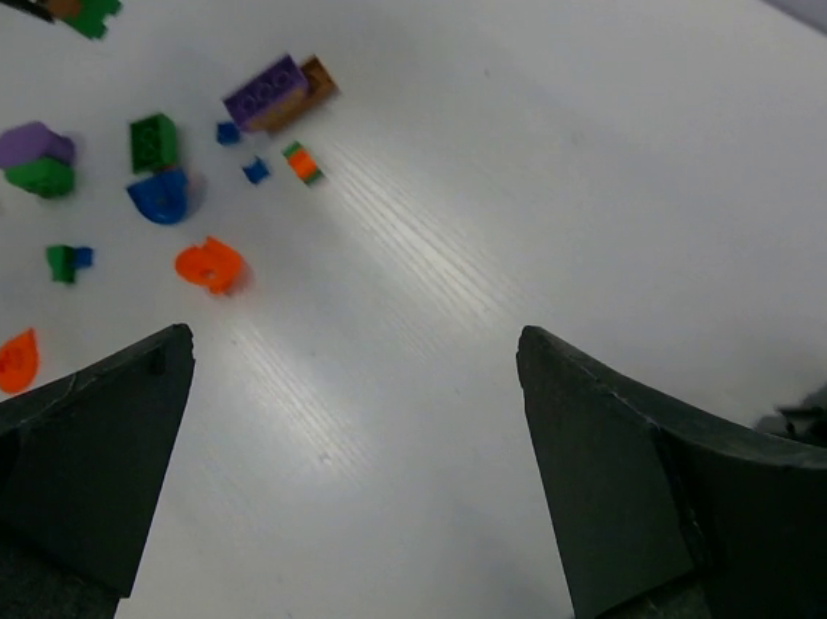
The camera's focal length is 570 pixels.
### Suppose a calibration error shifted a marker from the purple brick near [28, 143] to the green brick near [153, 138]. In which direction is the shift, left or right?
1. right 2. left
1

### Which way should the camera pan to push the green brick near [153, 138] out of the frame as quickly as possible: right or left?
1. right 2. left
1

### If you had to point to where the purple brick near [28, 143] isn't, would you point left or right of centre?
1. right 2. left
1

